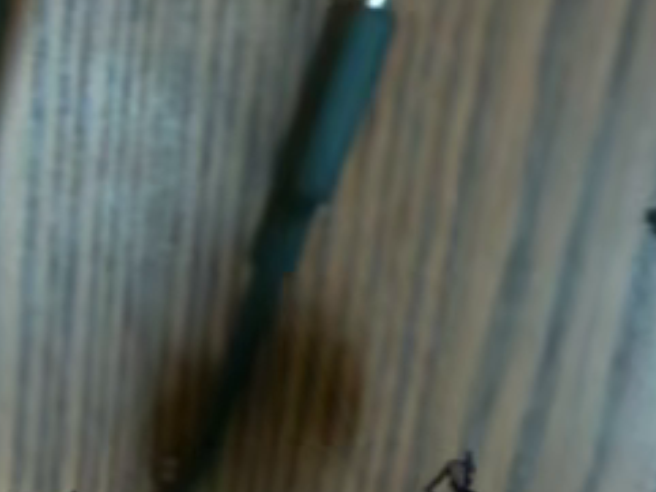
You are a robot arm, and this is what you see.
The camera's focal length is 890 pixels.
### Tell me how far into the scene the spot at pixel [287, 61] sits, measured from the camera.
Approx. 4.4 in.

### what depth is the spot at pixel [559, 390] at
Approx. 4.7 in.

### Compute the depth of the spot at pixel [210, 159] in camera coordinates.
Approx. 4.5 in.

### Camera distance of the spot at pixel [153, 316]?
Approx. 4.7 in.

